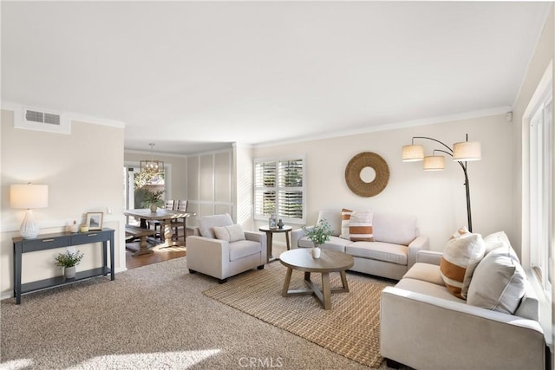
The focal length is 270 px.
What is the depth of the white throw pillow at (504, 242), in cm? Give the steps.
Edge pixels: (485, 253), (516, 253)
Physical span ≈ 26.9 cm
Apparent span = 516 - 485 = 31 px
Depth = focal length · physical span / apparent span = 270 · 26.9 / 31 = 234.3 cm
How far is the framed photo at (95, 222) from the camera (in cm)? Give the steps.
Edge pixels: (94, 212), (94, 230)
Physical span ≈ 26.3 cm
Apparent span = 230 - 212 = 18 px
Depth = focal length · physical span / apparent span = 270 · 26.3 / 18 = 394.5 cm
